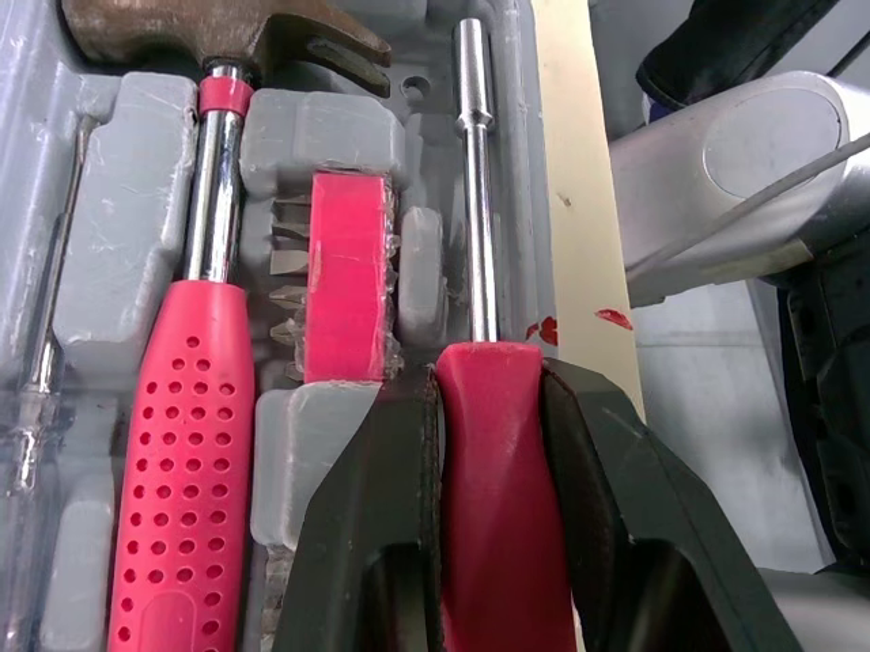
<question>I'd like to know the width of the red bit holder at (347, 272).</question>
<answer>1.6 centimeters</answer>
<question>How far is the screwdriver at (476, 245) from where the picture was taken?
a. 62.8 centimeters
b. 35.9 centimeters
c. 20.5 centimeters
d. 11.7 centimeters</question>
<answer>d.</answer>
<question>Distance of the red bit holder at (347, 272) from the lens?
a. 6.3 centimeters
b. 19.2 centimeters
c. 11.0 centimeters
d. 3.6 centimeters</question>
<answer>c.</answer>
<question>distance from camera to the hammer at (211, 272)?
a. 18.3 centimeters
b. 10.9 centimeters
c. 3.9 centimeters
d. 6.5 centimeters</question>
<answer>b.</answer>
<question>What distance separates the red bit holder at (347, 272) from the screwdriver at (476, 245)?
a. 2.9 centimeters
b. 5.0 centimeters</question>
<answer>a.</answer>
